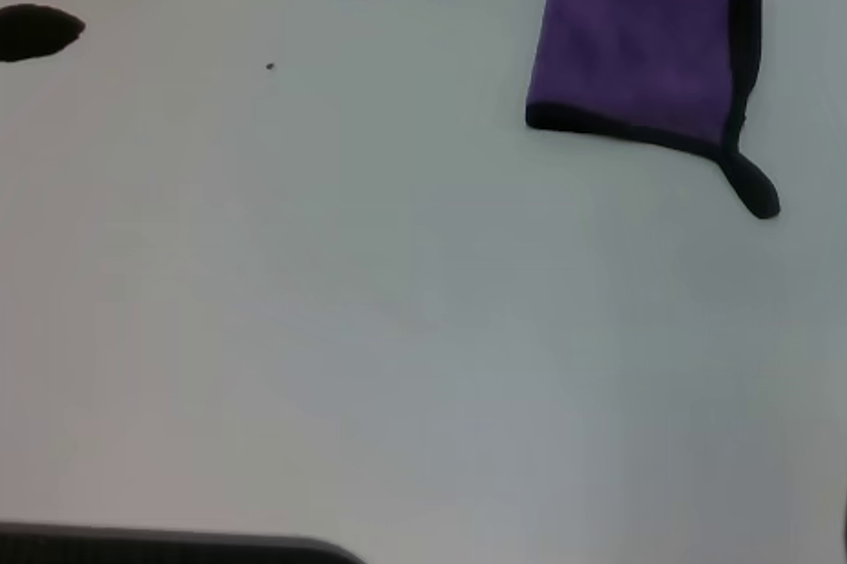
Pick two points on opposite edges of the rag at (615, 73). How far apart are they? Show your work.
True size ≈ 11.1 cm
Opposite edges: (535, 59), (747, 97)
Size in pixels = √((747 − 535)² + (97 − 59)²) = 215 px
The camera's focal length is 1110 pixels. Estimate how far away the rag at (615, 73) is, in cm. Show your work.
Distance from the camera = focal length × true size ÷ size in pixels = 1110 × 11.1 ÷ 215 = 57.3 cm
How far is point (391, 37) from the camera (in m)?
0.60
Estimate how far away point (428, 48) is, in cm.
60.0
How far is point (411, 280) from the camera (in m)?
0.52
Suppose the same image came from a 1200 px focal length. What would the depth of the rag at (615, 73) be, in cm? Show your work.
Distance from the camera = focal length × true size ÷ size in pixels = 1200 × 11.1 ÷ 215 = 62.0 cm
